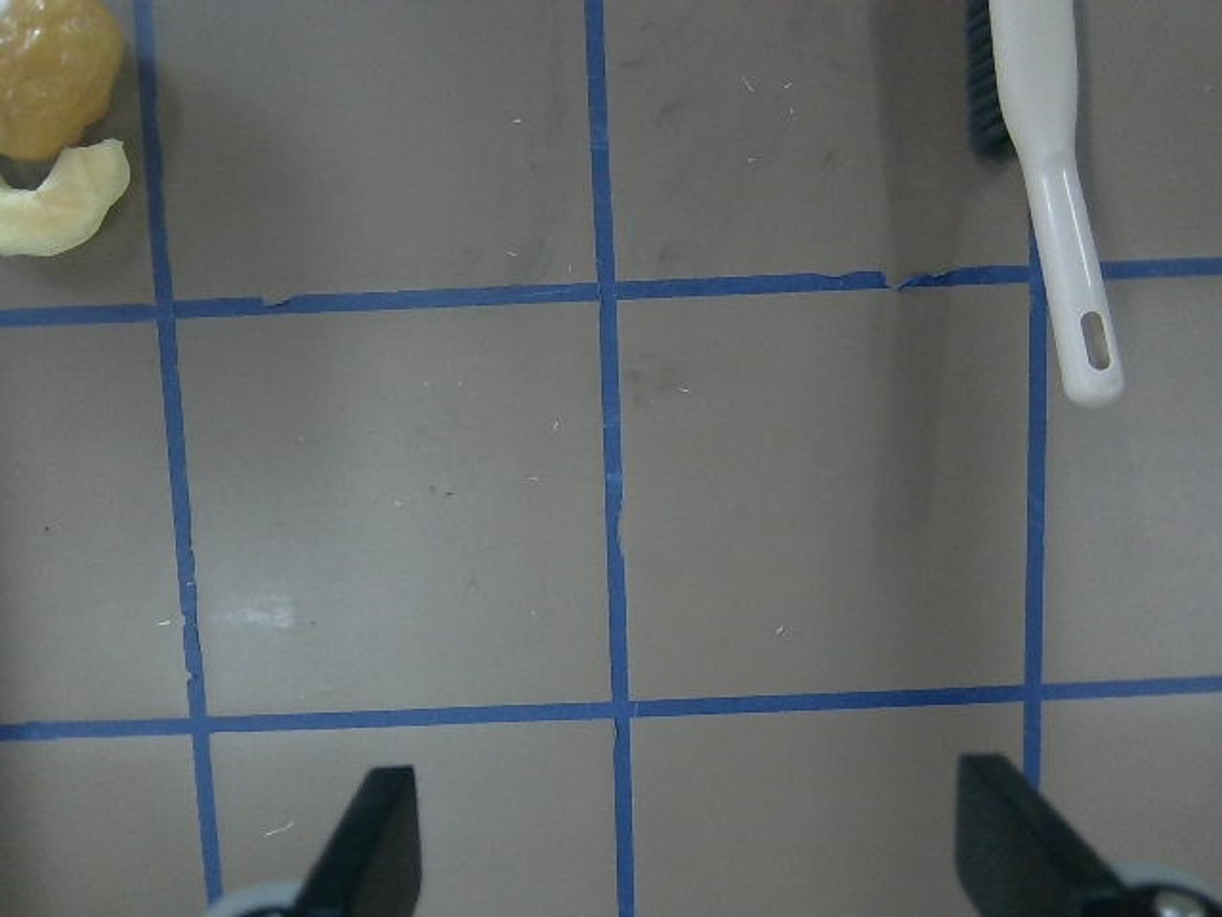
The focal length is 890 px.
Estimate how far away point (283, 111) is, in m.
0.48
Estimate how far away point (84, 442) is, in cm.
49.7
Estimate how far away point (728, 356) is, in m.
0.49
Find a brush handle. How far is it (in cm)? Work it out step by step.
Location: (1089, 354)
Edges: (1048, 158), (1098, 405)
Apparent size = sqrt((1098 - 1048)**2 + (405 - 158)**2) = 252 px
True size ~ 12.1 cm
Depth = focal length * true size / apparent size = 890 * 12.1 / 252 = 42.7 cm
